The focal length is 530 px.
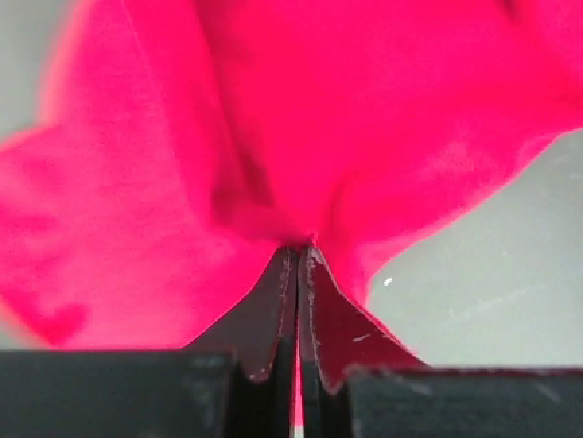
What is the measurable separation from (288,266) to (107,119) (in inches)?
4.60

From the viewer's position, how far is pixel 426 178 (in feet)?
0.612

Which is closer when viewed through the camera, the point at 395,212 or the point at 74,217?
the point at 395,212

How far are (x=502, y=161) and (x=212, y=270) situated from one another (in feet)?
0.398

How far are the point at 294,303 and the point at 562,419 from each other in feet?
0.237

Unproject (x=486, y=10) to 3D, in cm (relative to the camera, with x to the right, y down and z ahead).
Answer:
(6.4, -6.8, 16.7)

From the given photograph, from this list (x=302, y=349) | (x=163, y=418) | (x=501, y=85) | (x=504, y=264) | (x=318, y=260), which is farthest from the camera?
(x=504, y=264)

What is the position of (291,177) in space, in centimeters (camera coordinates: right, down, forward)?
(0.0, -1.5, 19.3)

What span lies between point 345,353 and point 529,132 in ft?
0.449

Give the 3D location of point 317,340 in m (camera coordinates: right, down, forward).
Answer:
(0.004, 0.019, 0.084)

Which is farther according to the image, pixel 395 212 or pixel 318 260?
pixel 395 212

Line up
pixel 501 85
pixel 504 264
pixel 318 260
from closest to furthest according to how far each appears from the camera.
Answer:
pixel 318 260 < pixel 501 85 < pixel 504 264

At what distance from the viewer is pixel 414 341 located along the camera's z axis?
23.4cm

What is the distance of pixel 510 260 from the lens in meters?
0.214

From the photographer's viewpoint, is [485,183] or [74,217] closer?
[485,183]

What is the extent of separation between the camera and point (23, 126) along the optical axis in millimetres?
215

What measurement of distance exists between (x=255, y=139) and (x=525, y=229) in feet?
0.370

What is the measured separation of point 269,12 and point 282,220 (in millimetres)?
74

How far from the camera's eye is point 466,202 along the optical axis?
194 mm

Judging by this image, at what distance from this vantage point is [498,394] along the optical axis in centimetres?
3.3

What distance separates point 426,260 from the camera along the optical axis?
0.218 m

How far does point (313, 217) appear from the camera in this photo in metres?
0.197

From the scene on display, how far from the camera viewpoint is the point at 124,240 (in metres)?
0.223
